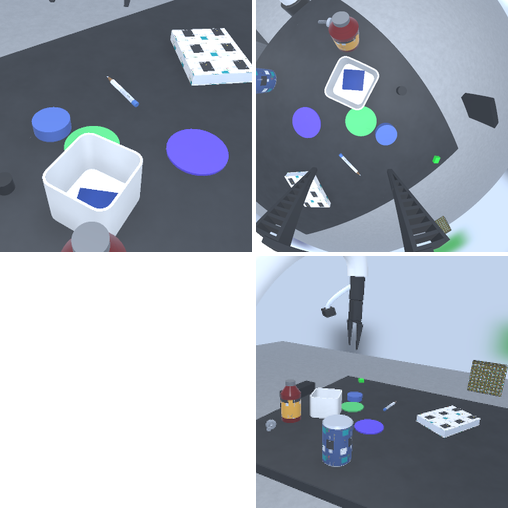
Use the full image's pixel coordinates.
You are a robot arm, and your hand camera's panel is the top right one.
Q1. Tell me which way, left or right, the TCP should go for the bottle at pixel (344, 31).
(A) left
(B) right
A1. (A)

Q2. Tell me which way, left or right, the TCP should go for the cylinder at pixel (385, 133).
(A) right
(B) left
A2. (A)

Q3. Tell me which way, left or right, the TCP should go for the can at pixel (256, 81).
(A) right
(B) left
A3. (B)

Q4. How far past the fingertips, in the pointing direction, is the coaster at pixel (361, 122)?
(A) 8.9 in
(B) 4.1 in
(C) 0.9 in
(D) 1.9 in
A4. (A)

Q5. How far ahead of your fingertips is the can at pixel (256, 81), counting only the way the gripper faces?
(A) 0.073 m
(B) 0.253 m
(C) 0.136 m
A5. (C)

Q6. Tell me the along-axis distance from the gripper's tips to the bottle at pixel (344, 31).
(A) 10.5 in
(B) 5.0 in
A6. (B)

